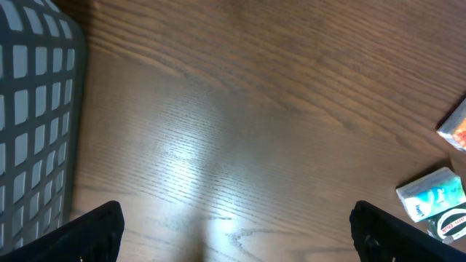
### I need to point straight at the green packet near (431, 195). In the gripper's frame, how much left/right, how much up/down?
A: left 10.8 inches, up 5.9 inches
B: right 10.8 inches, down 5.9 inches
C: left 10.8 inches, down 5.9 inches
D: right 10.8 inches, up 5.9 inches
B

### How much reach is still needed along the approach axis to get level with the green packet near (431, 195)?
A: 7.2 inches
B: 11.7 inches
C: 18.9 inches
A

